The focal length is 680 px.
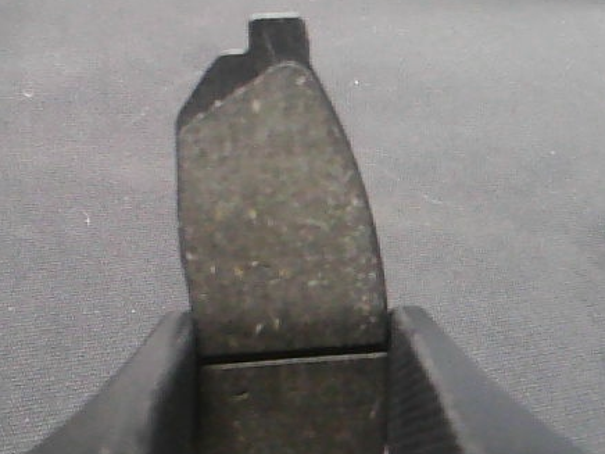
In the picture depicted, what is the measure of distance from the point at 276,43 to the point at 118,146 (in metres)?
0.403

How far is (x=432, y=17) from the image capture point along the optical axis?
2.392ft

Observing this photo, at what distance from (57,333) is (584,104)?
0.516 m

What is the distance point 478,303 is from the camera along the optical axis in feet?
1.505

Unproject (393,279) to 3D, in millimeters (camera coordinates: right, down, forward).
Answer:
(60, 35, 458)

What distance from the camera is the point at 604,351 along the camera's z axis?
451 mm

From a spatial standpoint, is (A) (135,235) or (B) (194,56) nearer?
(A) (135,235)

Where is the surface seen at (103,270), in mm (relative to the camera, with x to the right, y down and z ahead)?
(-123, 26, 426)

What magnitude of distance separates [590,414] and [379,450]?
0.341 metres

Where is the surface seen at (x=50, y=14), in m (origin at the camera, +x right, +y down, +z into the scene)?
(-0.226, -0.191, 0.606)

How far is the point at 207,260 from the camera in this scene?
0.393 feet

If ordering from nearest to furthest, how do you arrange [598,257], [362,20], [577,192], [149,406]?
[149,406]
[598,257]
[577,192]
[362,20]

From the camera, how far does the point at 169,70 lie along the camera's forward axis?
58.0 cm

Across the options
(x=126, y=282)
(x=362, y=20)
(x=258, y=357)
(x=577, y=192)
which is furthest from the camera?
(x=362, y=20)

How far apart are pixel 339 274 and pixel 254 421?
0.029 meters

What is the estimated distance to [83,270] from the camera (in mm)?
424

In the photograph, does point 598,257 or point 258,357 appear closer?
point 258,357

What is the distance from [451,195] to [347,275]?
0.425 meters

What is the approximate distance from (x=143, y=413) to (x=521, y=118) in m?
0.588

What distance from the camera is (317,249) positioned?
0.389ft

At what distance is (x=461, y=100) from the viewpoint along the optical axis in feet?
2.047

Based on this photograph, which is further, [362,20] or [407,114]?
[362,20]

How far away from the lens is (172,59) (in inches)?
23.24
